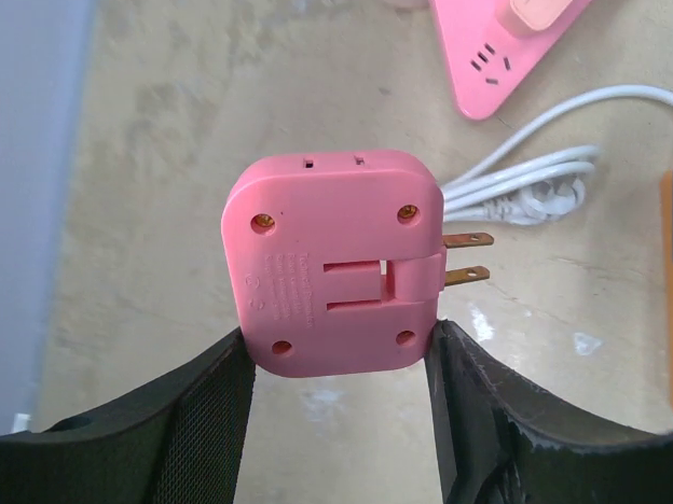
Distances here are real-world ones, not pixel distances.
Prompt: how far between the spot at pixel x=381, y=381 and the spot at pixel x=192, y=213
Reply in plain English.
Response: 23.3 centimeters

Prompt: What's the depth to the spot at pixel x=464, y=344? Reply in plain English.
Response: The depth is 12.1 centimeters.

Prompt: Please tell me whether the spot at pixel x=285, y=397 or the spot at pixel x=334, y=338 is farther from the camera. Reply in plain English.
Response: The spot at pixel x=285, y=397.

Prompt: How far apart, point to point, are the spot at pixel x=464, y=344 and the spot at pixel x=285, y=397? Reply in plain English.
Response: About 31.6 centimeters.

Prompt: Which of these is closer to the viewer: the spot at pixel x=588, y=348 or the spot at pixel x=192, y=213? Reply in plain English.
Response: The spot at pixel x=588, y=348 is closer.

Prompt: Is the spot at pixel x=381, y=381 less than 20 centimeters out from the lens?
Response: no

